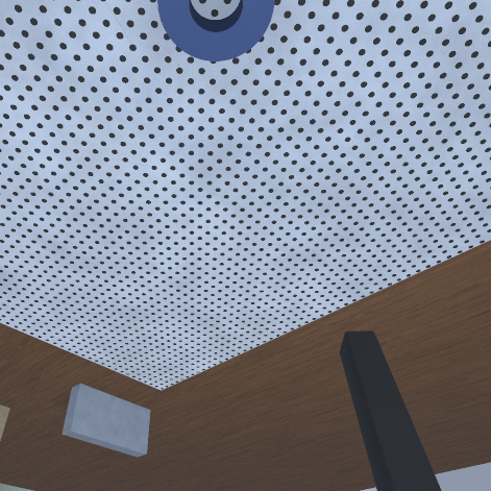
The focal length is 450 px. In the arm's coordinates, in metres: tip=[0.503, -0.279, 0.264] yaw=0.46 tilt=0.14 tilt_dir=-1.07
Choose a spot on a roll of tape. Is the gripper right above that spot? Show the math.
Roll of tape: pixel (216, 32)
Going straight down, the gripper lands at: (188, 14)
Gap right in the picture: about 0.017 m
Gap up in the picture: about -0.011 m
Picture right, in the arm's axes = (cos(yaw), sin(yaw)) = (cos(0.46), sin(0.46)) = (0.896, 0.444)
Picture up, in the arm's axes = (-sin(yaw), cos(yaw)) = (-0.444, 0.896)
Move = gap right * picture right + gap up * picture up = 0.017 * (0.896, 0.444) + (-0.011) * (-0.444, 0.896) = (0.020, -0.002) m
New position = tip + move = (0.503, -0.279) + (0.020, -0.002) = (0.523, -0.281) m
Distance to move = sqrt(0.020^2 + (-0.002)^2) = 0.02010 m
Lined up (within 0.02 m)? 0.02010 >= 0.02, so no
